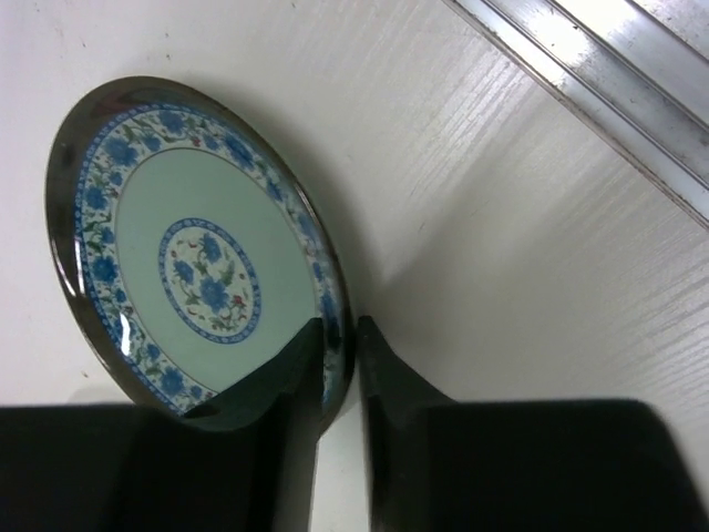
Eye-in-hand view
- the plate at (188, 266) vs the metal rail at (598, 100) nearer camera: The metal rail
- more distant: the point at (181, 135) or the point at (94, 183): The point at (94, 183)
- the point at (646, 395) distance to camera: 4.7in
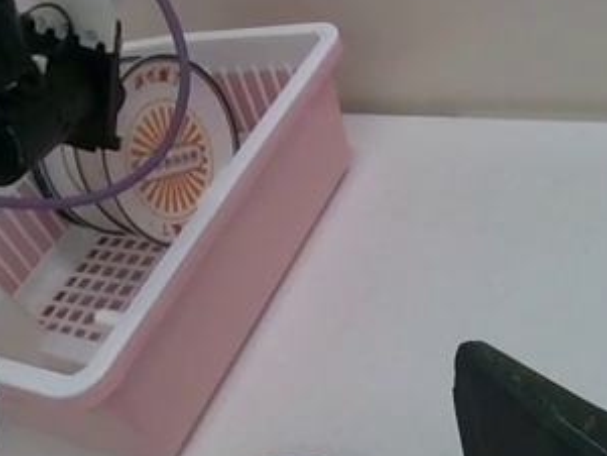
- the point at (571, 31) vs the point at (422, 450) nearer camera: The point at (422, 450)
- more distant: the point at (529, 71) or the point at (154, 374): The point at (529, 71)
- the point at (321, 352) distance to camera: 25.6in
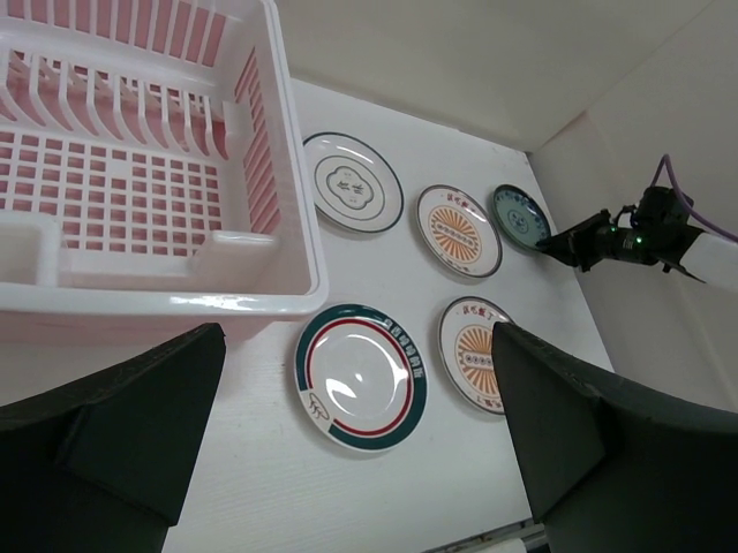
- the green-rim plate at (360, 376) vs the point at (12, 270) nearer camera: The point at (12, 270)
- more distant: the point at (111, 520) or the point at (449, 464): The point at (449, 464)
- the point at (638, 31) distance to camera: 31.0in
